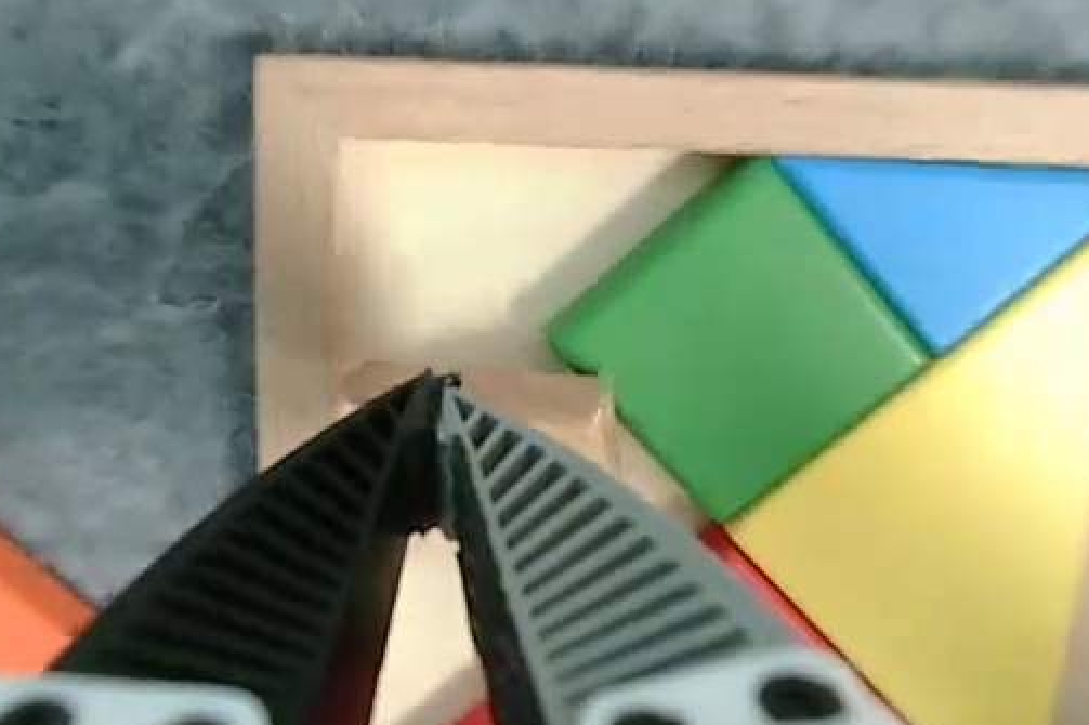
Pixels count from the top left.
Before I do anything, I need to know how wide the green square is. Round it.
It's about 3 cm across.
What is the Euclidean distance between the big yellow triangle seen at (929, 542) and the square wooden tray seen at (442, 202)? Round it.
That's roughly 8 cm.
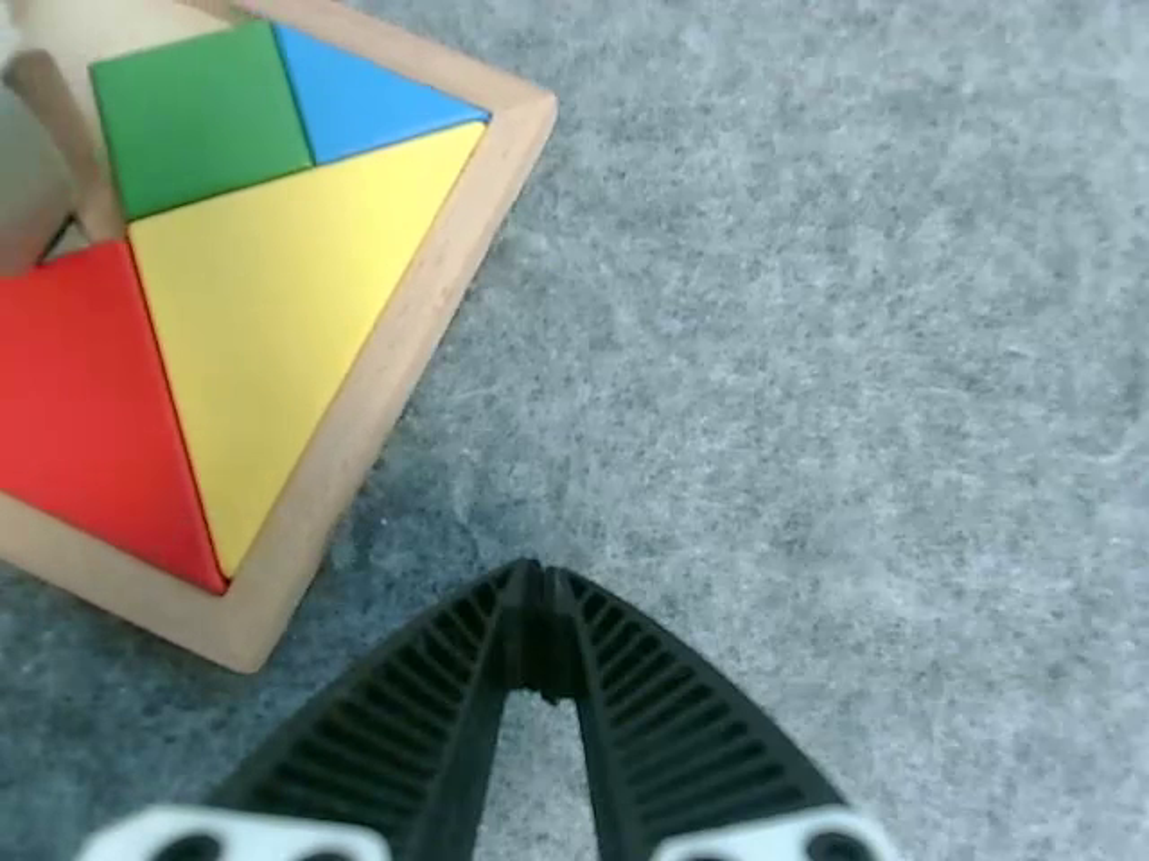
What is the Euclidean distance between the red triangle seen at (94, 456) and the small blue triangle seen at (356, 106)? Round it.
That's roughly 8 cm.
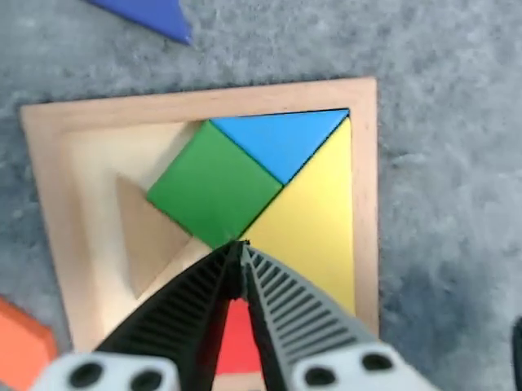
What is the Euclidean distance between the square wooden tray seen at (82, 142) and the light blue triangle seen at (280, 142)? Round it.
That's roughly 7 cm.
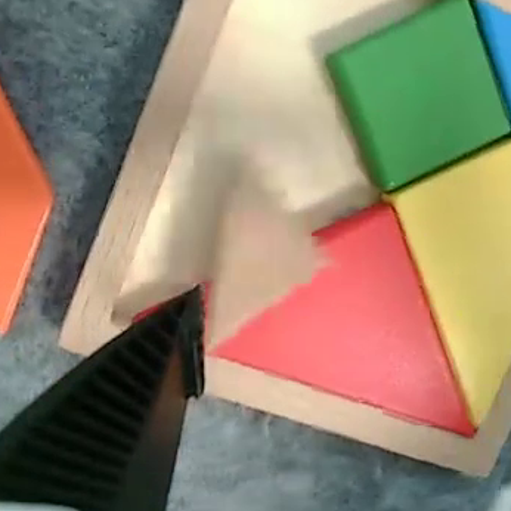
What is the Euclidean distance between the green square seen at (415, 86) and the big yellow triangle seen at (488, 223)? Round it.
That's roughly 4 cm.
